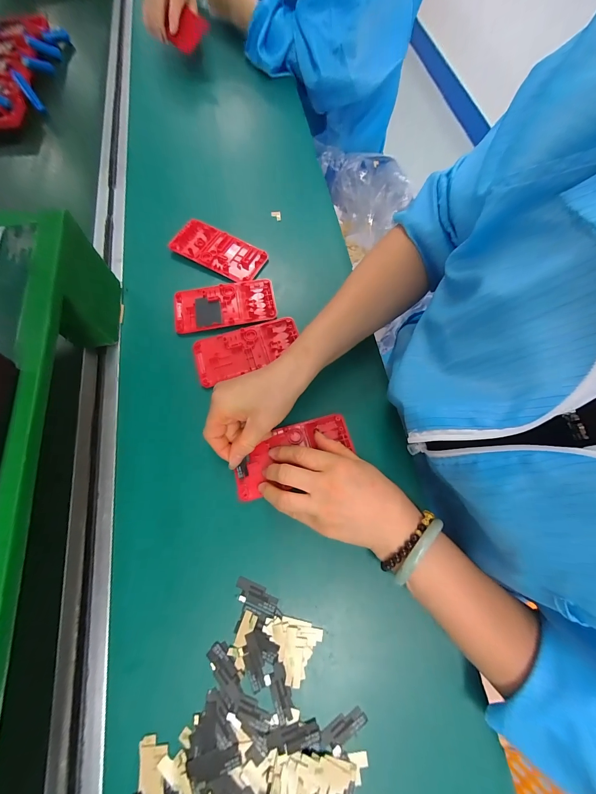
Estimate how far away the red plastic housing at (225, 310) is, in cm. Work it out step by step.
Endpoints: (174, 314), (274, 298)
True size ≈ 12.6 cm
Size in the image = √((274 − 174)² + (314 − 298)²) = 101 px
Focal length ≈ 300 px
Depth = focal length × true size / size in the image = 300 × 12.6 / 101 = 37.4 cm
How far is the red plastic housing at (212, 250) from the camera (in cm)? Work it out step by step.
Endpoints: (177, 232), (259, 272)
True size ≈ 12.4 cm
Size in the image = √((259 − 177)² + (272 − 232)²) = 91 px
Depth = focal length × true size / size in the image = 300 × 12.4 / 91 = 40.9 cm
